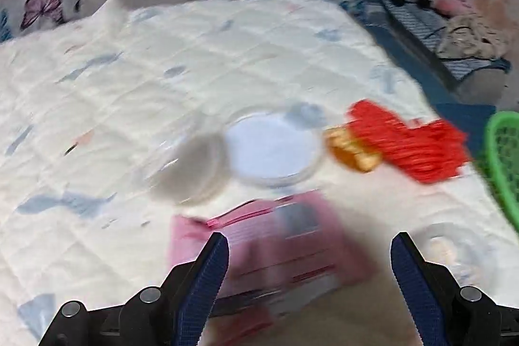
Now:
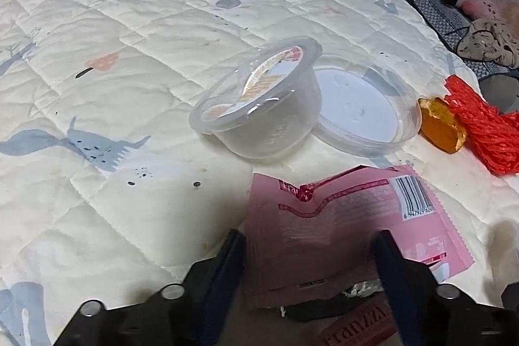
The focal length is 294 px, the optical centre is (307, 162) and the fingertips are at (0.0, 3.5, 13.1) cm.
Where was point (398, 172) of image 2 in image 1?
[288, 200]
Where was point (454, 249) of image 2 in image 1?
[341, 261]
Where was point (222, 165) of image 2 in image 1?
[161, 209]
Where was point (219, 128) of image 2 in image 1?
[150, 185]
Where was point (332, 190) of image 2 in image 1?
[224, 221]
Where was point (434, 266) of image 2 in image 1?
[314, 277]
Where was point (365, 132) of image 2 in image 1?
[275, 167]
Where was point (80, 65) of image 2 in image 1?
[68, 143]
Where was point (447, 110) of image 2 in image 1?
[354, 135]
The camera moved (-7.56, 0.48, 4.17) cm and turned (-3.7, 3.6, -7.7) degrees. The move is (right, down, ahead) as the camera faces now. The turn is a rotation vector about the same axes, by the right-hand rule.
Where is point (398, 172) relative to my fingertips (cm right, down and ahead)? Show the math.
Same point in image 1: (288, 200)
Lens distortion: small
With the camera's turn undone = (288, 200) rotated by (3.7, -3.6, 7.7) degrees = (266, 177)
Shift in x = 266 - 398 = -132 px
Pixels from centre = 266 - 307 = -41 px
Depth = (focal length * move right - pixels from centre * move ahead) / shift = (294 * (-7.56) - (-41) * 4.17) / (-132) = (-2222.64 - (-170.97)) / (-132) = -2051.67 / (-132) = 15.5 cm
Right of the camera = (x - centre x) * depth / focal length = (398 - 307) * 15.5 / 294 = 4.8 cm
Down from the camera = (y - centre y) * depth / focal length = (172 - 162) * 15.5 / 294 = 0.5 cm
Offset = (right, down, depth) - fingertips = (4.8, 0.5, 15.5) - (0.0, 3.5, 13.1) = (4.8, -3.0, 2.4) cm
If I closed now, would that point be between the fingertips? no
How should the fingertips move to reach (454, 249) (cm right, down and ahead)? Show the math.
Same point in image 1: (341, 261)
Lens distortion: too large to triangulate
Depth: about 14.0 cm
Right of the camera: about 8.0 cm
Down from the camera: about 4.7 cm
Offset = (right, down, depth) - fingertips = (8.0, 4.7, 14.0) - (0.0, 3.5, 13.1) = (8.0, 1.2, 0.9) cm
If I closed now, would that point be between the fingertips? no
